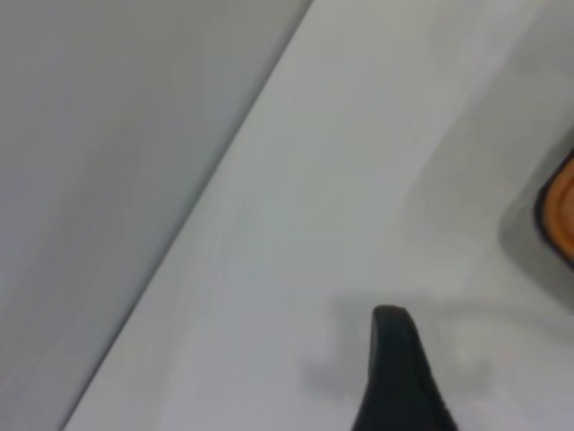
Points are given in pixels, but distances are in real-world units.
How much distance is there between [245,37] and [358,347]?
1.060ft

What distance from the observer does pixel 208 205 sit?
0.598 m

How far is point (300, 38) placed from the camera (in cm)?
59.5

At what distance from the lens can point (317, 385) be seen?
1.768 ft

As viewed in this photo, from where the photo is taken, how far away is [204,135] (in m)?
0.571

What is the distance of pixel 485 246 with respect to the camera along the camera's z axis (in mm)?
515

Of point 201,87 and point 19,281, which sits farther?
point 201,87

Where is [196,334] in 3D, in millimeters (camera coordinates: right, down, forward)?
(-101, 118, 580)

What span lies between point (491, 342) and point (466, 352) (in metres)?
0.024

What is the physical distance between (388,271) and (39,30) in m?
0.357

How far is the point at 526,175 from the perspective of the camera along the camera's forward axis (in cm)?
51.3

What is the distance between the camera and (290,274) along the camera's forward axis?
56.2 cm

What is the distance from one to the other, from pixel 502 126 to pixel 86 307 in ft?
1.456

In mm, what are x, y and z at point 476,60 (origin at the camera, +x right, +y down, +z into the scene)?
(179, -157, 539)

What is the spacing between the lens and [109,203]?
1.661 feet

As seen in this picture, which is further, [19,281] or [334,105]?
[334,105]

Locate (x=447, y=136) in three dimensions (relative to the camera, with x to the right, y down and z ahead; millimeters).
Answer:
(150, -84, 538)

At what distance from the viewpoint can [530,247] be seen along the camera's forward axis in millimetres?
504

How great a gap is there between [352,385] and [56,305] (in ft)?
0.952

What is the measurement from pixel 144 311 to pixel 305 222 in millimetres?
202

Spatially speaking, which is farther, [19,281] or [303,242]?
[303,242]
